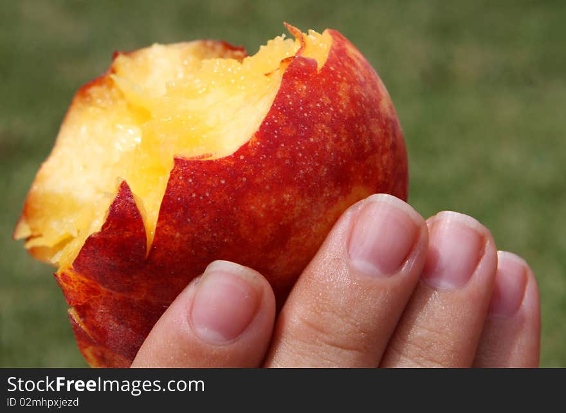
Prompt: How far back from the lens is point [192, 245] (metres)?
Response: About 0.177 m.

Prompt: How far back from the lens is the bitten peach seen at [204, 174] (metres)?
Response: About 0.175 m.

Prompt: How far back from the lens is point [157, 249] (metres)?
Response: About 0.177 m.

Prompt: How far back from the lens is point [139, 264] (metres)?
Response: About 0.178 m.

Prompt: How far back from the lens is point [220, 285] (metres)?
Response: About 0.175 m.

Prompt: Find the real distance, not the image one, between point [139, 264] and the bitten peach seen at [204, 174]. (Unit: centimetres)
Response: Around 1.9 cm.

